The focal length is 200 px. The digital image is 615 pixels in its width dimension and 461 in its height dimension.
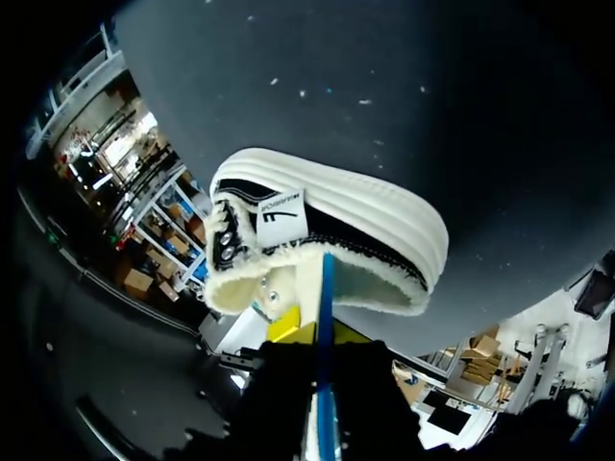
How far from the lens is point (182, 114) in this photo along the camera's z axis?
19.5cm

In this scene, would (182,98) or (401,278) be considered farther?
(182,98)

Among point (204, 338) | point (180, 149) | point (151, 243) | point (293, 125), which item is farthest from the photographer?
point (204, 338)

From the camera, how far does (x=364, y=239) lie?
0.342ft

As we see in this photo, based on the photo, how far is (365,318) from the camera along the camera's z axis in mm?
461

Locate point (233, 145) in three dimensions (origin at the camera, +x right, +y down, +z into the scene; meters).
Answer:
(-0.096, -0.110, 0.187)

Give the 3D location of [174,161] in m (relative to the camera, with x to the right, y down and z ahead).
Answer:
(-1.970, -1.133, 2.019)

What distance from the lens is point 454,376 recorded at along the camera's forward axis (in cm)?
193.7

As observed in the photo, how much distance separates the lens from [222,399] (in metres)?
2.70

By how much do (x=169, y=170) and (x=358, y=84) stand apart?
2.96m

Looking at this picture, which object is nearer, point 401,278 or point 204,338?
point 401,278

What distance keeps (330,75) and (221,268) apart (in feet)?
0.44

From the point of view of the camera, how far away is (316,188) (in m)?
0.12

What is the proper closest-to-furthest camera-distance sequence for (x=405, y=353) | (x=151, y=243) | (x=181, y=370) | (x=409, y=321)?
1. (x=409, y=321)
2. (x=405, y=353)
3. (x=151, y=243)
4. (x=181, y=370)

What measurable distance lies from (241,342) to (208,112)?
441.7 cm

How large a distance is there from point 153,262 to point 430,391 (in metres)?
4.34

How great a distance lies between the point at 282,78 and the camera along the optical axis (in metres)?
0.09

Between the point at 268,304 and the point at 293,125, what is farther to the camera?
the point at 268,304

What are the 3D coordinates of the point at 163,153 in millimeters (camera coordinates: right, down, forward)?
(-1892, -1119, 1693)

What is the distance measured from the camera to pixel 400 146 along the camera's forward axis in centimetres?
8.6

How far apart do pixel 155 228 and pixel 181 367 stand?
264.0cm

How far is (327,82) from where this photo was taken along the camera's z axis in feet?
0.25

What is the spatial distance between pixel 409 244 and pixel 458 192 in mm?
39
